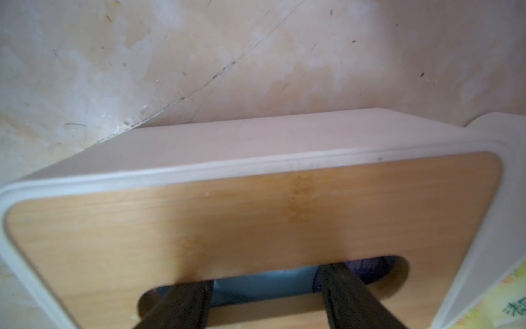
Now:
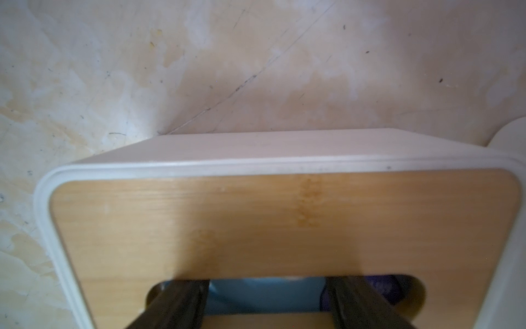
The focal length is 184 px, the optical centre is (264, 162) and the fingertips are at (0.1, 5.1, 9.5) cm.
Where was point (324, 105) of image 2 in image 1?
[308, 97]
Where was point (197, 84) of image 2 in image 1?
[168, 69]
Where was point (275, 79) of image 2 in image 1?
[257, 67]
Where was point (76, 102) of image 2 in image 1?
[17, 86]
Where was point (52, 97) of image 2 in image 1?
out of view
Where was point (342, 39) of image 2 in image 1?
[328, 25]
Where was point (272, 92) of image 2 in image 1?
[253, 81]
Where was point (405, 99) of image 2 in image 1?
[387, 92]
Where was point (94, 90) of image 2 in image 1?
[40, 72]
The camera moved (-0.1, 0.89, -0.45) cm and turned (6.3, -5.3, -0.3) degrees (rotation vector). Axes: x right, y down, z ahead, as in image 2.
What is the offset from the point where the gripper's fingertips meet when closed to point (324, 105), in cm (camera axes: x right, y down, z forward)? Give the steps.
In image 1: (308, 97)
Lens distortion: small
Without the rotation = (308, 97) rotated by (-6.3, 5.3, 0.3) degrees = (325, 118)
Disparity in y = 118 − 105 = 13 px
Pixels from centre = 118 − 162 = -44 px
Depth = (focal length × move down − pixels from centre × move ahead) ÷ disparity = (184 × 0.89 − (-44) × (-0.45)) ÷ 13 = (163.76 − 19.8) ÷ 13 = 143.96 ÷ 13 = 11.1 cm
Right of the camera ≈ 3.6 cm
Down from the camera ≈ -3.2 cm
Offset = (right, down, depth) − fingertips = (3.6, -3.2, 11.1) − (0.1, 5.1, 9.5) = (3.5, -8.3, 1.6) cm
Between the fingers? no
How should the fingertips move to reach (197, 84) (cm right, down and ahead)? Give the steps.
In image 1: (168, 69)
Lens distortion: small
Without the rotation = (168, 69) rotated by (-6.3, 5.3, 0.3) degrees = (193, 96)
Disparity in y = 96 − 84 = 12 px
Pixels from centre = 96 − 162 = -66 px
Depth = (focal length × move down − pixels from centre × move ahead) ÷ disparity = (184 × 0.89 − (-66) × (-0.45)) ÷ 12 = (163.76 − 29.7) ÷ 12 = 134.06 ÷ 12 = 11.2 cm
Right of the camera ≈ -4.1 cm
Down from the camera ≈ -4.4 cm
Offset = (right, down, depth) − fingertips = (-4.1, -4.4, 11.2) − (0.1, 5.1, 9.5) = (-4.2, -9.5, 1.7) cm
Between the fingers? no
